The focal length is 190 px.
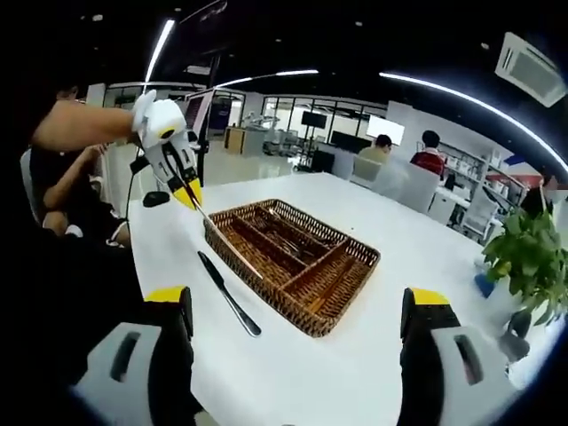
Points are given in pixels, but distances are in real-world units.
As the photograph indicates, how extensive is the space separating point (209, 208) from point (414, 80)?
13.485ft

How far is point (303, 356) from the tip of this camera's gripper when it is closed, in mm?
178

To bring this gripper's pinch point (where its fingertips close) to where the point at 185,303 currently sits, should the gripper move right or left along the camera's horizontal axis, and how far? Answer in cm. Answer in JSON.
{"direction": "left", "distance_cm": 7.2}

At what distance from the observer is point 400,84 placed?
3.201m

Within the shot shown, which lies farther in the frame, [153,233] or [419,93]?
[419,93]

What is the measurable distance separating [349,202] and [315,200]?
6.70 inches

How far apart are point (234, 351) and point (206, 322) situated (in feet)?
0.214

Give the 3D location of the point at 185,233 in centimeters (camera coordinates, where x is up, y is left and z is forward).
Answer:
(-6.7, 27.0, 40.6)

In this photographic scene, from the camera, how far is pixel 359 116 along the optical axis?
187.51 inches

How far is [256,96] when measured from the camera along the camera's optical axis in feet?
17.674

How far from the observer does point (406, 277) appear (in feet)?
1.311

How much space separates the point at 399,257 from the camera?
479 mm

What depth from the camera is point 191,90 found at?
15.425ft

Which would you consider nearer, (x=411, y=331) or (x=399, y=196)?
(x=411, y=331)

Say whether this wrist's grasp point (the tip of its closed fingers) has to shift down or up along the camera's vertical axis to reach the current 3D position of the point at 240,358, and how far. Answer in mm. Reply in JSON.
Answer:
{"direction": "down", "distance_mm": 152}

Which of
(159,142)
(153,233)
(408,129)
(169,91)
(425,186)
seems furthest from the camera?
(169,91)

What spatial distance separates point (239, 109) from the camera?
5388 mm

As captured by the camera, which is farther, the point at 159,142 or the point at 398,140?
the point at 398,140

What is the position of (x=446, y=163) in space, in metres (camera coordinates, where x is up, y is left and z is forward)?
(1.056, -3.718, 3.346)

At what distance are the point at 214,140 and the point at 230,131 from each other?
1.178 meters

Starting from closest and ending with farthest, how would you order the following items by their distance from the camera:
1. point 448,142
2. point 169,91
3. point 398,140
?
point 398,140, point 448,142, point 169,91

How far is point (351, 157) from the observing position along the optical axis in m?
3.980

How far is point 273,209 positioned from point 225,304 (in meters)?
0.350

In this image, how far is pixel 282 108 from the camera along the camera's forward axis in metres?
5.496

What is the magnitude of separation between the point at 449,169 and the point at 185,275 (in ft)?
16.753

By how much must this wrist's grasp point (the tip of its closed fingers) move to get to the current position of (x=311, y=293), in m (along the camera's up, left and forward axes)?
(-0.104, -0.020, 0.190)

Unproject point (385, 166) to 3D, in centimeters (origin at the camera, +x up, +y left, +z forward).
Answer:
(28.6, -64.3, 118.7)
